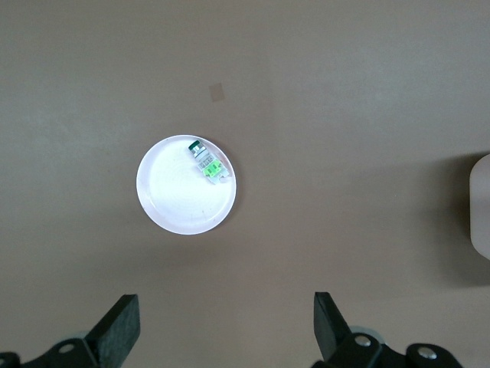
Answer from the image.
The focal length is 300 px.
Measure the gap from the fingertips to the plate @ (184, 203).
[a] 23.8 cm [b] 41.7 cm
b
